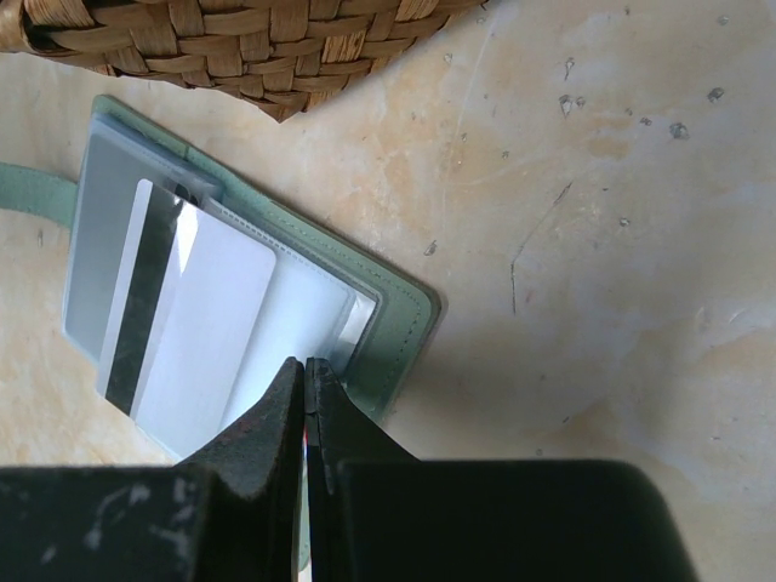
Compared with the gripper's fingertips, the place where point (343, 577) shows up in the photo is lower.
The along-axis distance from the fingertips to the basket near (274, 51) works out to 0.024 m.
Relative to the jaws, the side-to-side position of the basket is 0.006 m left.
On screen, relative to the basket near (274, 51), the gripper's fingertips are lower.
